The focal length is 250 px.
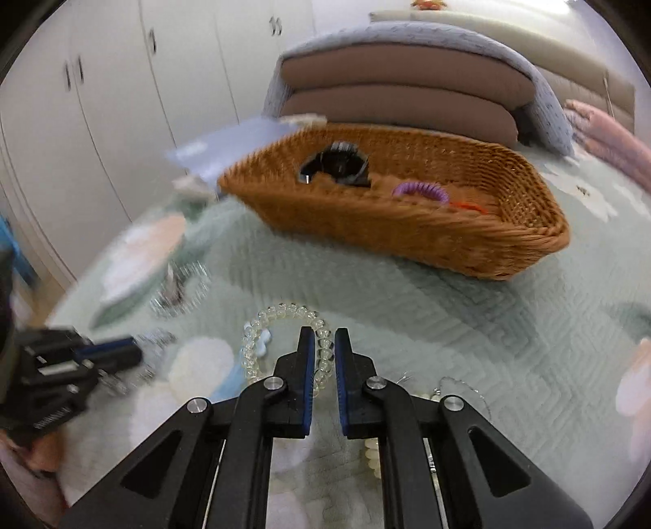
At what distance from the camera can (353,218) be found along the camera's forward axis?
167mm

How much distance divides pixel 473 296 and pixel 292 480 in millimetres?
162

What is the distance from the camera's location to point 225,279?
20.3 cm

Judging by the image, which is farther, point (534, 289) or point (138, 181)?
point (138, 181)

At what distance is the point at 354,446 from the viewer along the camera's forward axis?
0.103 meters

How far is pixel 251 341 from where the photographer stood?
0.455 ft

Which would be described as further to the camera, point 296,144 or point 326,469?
point 296,144

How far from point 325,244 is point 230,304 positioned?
0.093m

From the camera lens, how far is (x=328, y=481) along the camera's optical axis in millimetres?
91

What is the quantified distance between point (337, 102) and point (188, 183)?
393 mm

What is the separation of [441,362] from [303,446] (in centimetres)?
8.9

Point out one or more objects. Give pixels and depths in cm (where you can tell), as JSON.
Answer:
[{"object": "clear bead bracelet", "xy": [280, 321]}, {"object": "purple coil tie", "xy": [421, 191]}, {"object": "black watch", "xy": [338, 162], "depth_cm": 23.0}]

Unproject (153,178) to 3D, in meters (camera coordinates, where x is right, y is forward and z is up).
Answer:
(-0.753, 0.859, 0.409)

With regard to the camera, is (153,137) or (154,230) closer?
(154,230)

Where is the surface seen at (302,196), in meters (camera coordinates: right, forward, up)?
(-0.014, 0.157, 0.048)

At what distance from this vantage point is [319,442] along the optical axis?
107mm

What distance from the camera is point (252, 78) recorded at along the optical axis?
1.078m

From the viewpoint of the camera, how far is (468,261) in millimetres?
149
